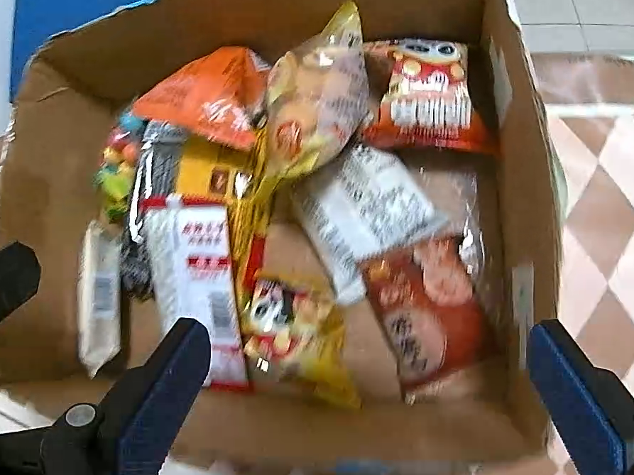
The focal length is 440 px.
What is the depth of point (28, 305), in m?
0.265
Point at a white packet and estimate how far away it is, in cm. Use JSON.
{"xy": [363, 206], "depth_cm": 28.5}
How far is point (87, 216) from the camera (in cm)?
33.9
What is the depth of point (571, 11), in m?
1.201
